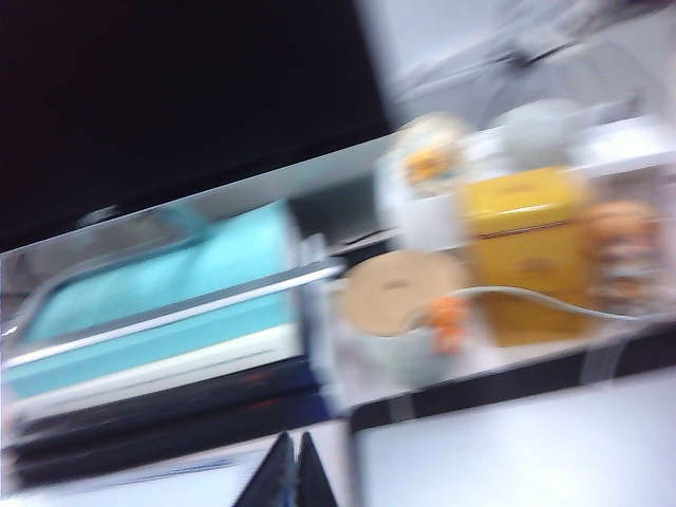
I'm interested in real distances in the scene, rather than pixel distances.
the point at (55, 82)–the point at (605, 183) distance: 16.9 in
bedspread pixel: No bedspread in view
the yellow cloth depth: Not visible
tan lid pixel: (395, 306)
